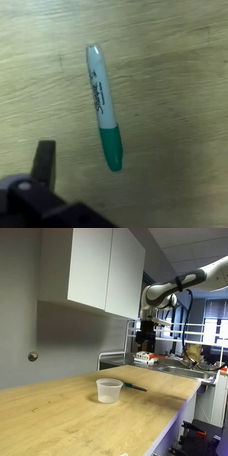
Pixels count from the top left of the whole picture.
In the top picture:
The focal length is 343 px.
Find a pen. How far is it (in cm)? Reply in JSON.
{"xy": [105, 99], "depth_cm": 35.2}
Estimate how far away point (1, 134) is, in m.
0.374
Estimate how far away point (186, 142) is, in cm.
38.6
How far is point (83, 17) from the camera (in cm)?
34.0
